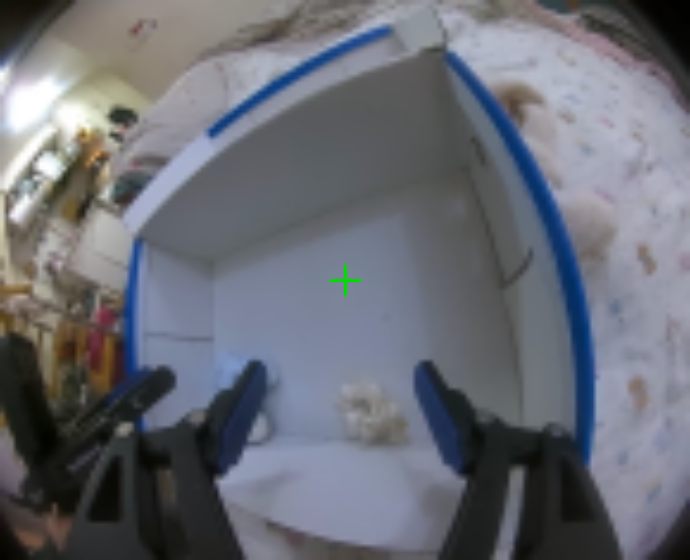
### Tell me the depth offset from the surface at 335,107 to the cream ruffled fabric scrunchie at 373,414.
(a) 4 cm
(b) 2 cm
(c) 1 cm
(a) 4 cm

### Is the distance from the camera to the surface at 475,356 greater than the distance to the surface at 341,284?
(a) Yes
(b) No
(b) No

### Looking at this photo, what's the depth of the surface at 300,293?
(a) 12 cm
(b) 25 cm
(b) 25 cm

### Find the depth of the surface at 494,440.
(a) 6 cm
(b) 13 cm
(a) 6 cm

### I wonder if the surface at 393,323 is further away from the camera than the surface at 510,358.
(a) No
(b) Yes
(b) Yes

